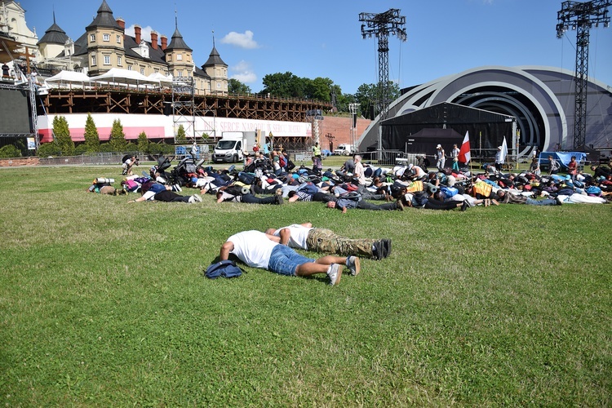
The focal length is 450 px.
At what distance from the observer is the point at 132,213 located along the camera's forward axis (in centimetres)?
1052

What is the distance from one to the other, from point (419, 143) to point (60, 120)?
3309 cm

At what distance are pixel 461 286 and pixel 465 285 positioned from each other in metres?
0.07

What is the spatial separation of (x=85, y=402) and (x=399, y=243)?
542 centimetres

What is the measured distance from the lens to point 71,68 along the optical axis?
63781 millimetres

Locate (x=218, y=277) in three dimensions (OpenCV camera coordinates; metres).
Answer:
(-1.11, 0.94, 5.76)

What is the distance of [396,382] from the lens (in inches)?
136

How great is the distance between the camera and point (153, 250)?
23.6 feet

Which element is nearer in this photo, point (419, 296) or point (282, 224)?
point (419, 296)

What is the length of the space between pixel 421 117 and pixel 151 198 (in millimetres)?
27416

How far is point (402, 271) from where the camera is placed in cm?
604

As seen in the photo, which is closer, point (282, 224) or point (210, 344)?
point (210, 344)

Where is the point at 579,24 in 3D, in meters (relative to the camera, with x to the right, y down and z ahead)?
(22.86, -14.95, 37.94)

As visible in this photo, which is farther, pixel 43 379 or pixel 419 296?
pixel 419 296

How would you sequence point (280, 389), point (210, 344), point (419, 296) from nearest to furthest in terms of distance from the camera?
point (280, 389)
point (210, 344)
point (419, 296)

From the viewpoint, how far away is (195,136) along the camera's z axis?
176 feet

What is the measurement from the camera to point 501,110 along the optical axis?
46031 mm

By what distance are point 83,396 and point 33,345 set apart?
1.06m

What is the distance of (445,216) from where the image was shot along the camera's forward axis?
10.3 meters

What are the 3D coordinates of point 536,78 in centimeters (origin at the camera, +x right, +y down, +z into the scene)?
(2155, -1171, 4247)

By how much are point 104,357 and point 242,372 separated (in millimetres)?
1212

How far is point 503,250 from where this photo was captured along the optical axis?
7.12 meters

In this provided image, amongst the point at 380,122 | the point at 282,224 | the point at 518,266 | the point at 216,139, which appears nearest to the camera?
the point at 518,266
